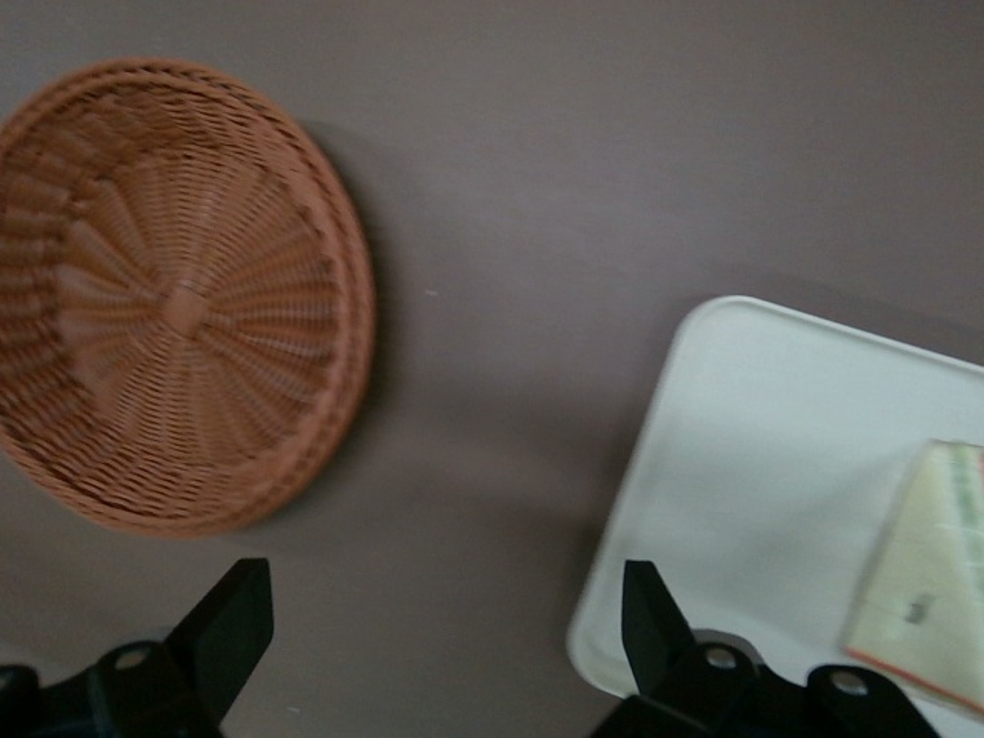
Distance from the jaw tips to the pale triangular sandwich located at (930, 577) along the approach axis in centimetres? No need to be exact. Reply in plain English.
I'd say 17 centimetres.
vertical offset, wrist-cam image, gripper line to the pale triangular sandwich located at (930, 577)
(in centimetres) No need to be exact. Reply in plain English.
Nudge it 10 centimetres down.
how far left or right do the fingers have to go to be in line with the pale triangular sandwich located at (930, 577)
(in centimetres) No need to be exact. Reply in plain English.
Close to 27 centimetres to the right.
